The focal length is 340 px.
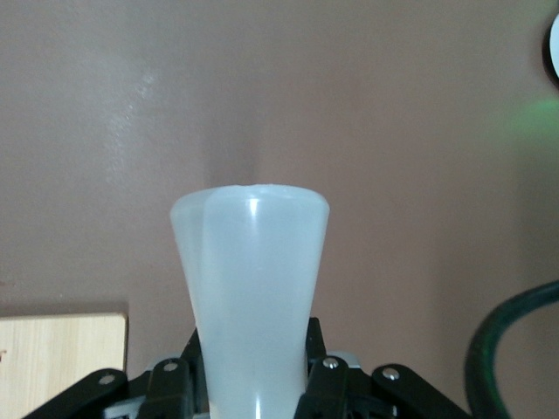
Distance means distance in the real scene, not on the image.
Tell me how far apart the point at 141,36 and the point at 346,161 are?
249 millimetres

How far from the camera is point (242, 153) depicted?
1.159ft

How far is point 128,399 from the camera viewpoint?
10.6 centimetres

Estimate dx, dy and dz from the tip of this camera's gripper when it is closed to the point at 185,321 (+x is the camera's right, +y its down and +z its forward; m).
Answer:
(-0.082, 0.048, 0.163)

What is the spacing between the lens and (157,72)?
332 mm

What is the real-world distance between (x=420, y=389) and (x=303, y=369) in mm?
44

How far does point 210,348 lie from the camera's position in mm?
128

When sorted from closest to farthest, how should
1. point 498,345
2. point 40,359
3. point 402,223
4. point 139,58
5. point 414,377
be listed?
point 414,377
point 40,359
point 139,58
point 402,223
point 498,345

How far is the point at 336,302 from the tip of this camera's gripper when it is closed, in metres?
0.23

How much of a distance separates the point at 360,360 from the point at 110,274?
28.0cm

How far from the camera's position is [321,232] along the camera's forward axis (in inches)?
5.19

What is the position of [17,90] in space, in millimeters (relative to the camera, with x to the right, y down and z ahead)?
(-233, -106, 295)

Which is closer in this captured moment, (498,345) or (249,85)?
(249,85)

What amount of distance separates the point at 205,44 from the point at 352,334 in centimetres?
35.3

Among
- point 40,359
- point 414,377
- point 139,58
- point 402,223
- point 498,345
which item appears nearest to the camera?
point 414,377

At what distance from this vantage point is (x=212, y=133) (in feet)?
1.13

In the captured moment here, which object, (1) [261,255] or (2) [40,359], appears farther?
(2) [40,359]

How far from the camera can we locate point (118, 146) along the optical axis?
1.042 feet

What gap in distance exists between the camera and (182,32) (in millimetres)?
342

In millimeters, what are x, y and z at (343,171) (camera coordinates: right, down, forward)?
(71, -45, 389)

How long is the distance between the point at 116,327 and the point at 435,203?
0.38m

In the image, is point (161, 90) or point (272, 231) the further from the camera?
point (161, 90)

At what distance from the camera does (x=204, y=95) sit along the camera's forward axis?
0.34 meters

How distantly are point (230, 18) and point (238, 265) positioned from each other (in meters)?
0.33

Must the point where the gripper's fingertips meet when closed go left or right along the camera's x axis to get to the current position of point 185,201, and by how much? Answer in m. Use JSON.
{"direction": "left", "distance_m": 0.026}

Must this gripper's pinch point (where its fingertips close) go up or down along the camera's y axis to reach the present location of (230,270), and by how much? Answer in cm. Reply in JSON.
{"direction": "up", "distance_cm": 3.9}

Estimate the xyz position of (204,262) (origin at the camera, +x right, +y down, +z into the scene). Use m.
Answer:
(-0.028, 0.019, 0.125)
